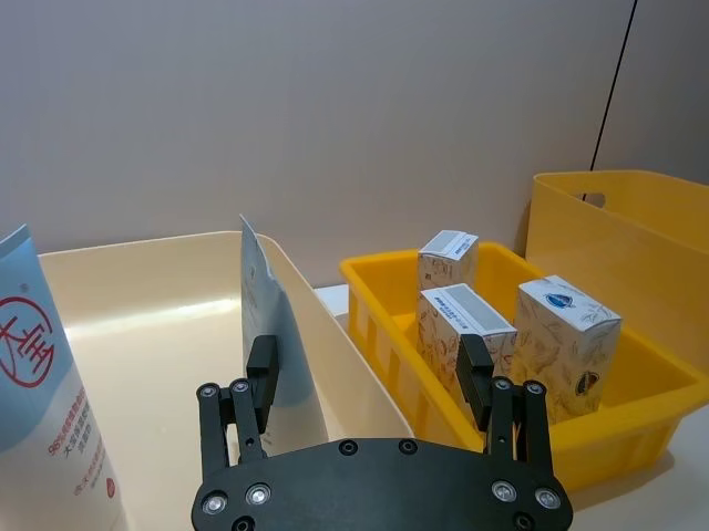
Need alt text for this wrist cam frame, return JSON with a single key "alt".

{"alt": "Black two-finger gripper in front of a cream bin holding pale-blue and white packages and a yellow bin holding small patterned boxes"}

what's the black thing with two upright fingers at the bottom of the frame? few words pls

A two-finger gripper

does point (447, 193) sit further than 40 centimeters away from the lens
Answer in JSON.

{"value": true}

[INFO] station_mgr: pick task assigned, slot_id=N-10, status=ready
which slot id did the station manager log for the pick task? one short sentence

The logged slot id is N-10.

With point (245, 383) as zero, what's the depth of point (153, 27) in cm? Answer in JSON.

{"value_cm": 19.0}

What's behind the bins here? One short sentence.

There's a plain grey wall or panel behind the bins.

